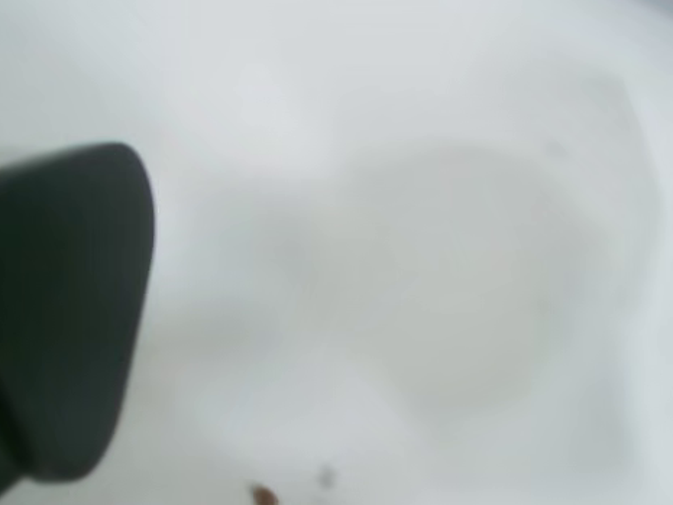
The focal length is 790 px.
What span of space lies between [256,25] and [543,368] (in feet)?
0.25

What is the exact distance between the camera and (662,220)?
5.18 inches

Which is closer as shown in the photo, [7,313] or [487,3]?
[7,313]

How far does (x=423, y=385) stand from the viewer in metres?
0.13

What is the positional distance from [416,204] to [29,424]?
0.07 m

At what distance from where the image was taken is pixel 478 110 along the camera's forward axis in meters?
0.13

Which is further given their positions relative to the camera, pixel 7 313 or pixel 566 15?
pixel 566 15

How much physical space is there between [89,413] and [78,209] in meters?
0.02

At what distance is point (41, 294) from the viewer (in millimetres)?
85

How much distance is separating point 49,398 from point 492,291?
0.07 m

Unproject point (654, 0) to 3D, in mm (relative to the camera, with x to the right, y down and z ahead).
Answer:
(56, -44, 130)

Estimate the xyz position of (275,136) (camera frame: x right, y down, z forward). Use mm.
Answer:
(-10, -19, 134)

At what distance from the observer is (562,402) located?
0.13 metres

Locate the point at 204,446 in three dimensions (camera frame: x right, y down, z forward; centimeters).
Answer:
(-2.1, 3.2, 13.6)

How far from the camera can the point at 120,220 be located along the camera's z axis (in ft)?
0.33

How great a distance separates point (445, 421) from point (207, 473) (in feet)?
0.13

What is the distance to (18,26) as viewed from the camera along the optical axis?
0.14 meters

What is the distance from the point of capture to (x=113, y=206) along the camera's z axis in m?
0.10

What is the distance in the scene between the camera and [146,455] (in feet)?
0.45

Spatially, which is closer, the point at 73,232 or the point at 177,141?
the point at 73,232

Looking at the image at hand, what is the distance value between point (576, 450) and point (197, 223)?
76 millimetres
